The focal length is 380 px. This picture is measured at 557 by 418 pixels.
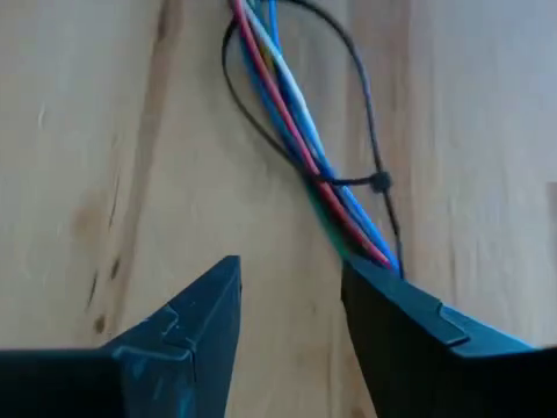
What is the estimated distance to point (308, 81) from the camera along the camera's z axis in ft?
0.553

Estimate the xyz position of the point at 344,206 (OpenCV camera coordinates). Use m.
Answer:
(0.026, -0.001, 0.153)

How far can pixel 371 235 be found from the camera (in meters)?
0.151

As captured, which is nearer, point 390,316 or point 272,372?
point 390,316

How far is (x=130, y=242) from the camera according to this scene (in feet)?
0.480

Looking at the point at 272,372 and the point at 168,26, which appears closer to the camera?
the point at 272,372

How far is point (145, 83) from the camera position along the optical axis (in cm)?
16.2

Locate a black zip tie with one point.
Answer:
[353,179]

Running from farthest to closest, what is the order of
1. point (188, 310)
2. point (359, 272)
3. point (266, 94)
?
point (266, 94)
point (359, 272)
point (188, 310)

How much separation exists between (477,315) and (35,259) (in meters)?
0.174

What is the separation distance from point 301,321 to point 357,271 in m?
0.059

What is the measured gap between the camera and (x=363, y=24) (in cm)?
17.7

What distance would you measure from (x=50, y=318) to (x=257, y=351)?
79 mm

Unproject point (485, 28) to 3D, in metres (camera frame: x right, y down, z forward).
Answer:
(0.097, -0.085, 0.181)

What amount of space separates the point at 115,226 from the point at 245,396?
82 mm

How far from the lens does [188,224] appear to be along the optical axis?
150mm

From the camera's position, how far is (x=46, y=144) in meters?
0.152

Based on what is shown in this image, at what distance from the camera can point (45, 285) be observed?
140 millimetres
